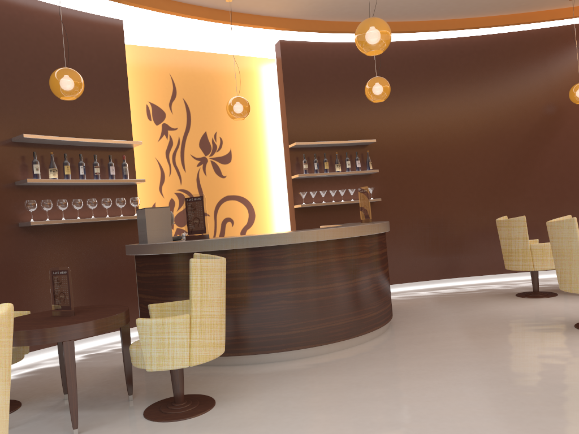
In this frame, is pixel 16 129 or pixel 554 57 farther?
pixel 554 57

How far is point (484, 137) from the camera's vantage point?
7.73 metres

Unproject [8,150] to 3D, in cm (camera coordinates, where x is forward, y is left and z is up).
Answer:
(505, 283, 67)

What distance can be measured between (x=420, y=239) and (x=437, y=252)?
1.09ft

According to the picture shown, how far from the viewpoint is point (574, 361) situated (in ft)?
12.0

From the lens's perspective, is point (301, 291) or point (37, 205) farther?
point (37, 205)

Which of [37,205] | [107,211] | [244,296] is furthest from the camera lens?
[107,211]

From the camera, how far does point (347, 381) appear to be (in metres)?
3.64

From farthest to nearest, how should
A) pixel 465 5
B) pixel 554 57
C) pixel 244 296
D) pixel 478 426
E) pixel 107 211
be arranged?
1. pixel 554 57
2. pixel 465 5
3. pixel 107 211
4. pixel 244 296
5. pixel 478 426

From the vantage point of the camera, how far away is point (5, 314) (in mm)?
1481

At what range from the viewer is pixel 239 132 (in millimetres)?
7644

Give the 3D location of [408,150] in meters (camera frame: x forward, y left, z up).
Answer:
(7.67, -1.82, 1.02)

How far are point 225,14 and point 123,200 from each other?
2.78 m

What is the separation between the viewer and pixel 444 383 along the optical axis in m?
3.41

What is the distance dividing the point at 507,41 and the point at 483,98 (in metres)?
0.94

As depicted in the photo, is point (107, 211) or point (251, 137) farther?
point (251, 137)

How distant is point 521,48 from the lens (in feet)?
25.3

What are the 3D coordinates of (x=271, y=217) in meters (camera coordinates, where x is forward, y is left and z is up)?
(7.85, 0.28, -0.01)

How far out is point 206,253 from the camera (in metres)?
4.31

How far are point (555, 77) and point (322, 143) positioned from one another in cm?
379

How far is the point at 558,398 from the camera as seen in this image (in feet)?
9.81

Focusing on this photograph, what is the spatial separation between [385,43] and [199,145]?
12.9 feet

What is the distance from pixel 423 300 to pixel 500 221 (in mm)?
1399
